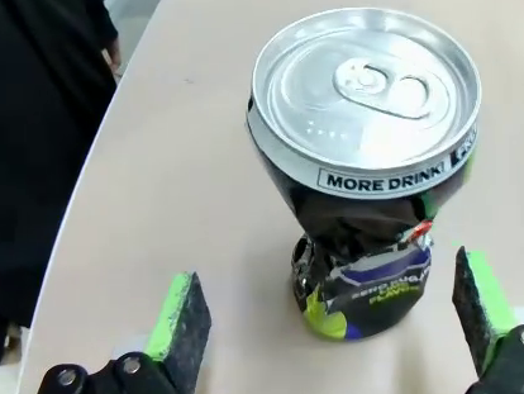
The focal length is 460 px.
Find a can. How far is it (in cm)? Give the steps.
Position in the image: (365, 100)
Edge pixels: (280, 192), (476, 137)
Size in pixels = sqrt((476 - 280)**2 + (192 - 137)**2) = 204 px
Physical size ~ 4.6 cm
Depth = focal length * physical size / size in pixels = 460 * 4.6 / 204 = 10.4 cm
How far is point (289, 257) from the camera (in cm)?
21.5
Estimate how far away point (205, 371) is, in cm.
18.0
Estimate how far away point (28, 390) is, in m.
0.17
